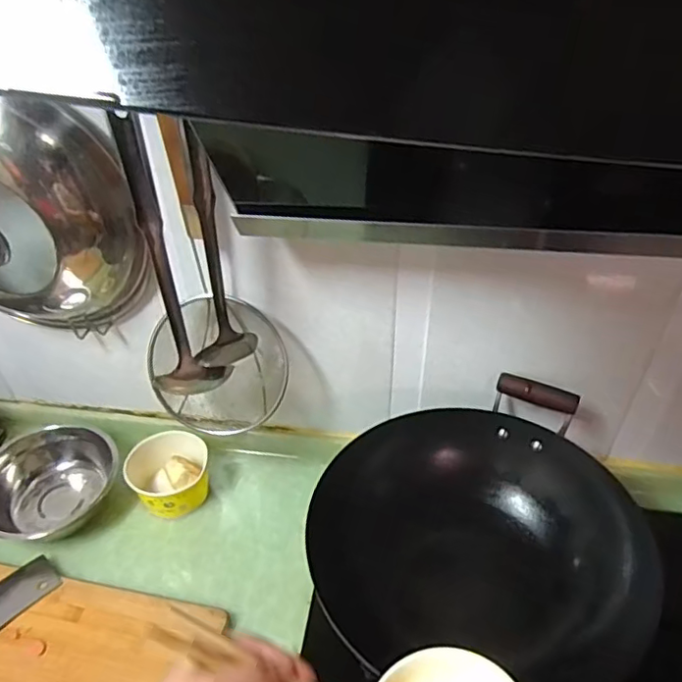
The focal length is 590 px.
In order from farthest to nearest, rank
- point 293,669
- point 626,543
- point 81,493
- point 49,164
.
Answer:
point 81,493, point 49,164, point 626,543, point 293,669

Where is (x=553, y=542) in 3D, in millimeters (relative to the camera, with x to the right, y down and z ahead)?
(216, 208, 595)

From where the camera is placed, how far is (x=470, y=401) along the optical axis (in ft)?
2.544

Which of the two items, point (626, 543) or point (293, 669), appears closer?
point (293, 669)

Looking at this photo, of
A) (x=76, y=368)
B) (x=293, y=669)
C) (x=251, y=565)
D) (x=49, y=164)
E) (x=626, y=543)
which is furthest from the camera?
(x=76, y=368)

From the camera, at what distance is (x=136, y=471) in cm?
82.2

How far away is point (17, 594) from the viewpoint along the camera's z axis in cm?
71.4

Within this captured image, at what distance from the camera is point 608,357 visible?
2.365ft

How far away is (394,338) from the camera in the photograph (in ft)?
2.429

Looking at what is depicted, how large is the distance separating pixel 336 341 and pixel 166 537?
358 millimetres

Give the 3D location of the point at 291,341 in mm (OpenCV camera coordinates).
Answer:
(-65, 3, 760)

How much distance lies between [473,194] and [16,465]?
739mm

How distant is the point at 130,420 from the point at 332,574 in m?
0.451

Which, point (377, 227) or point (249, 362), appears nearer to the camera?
point (377, 227)

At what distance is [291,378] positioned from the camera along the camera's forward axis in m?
0.797

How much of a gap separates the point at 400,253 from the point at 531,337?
0.202 m

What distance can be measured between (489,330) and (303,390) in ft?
0.859

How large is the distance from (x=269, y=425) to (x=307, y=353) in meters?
0.169

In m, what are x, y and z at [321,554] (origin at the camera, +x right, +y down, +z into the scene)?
(-0.022, 0.228, 0.607)

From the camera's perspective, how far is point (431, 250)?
658 millimetres

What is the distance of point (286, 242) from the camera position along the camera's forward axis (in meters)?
0.662

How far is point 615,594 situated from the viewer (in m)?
0.541

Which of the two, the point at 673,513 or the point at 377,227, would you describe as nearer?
the point at 377,227
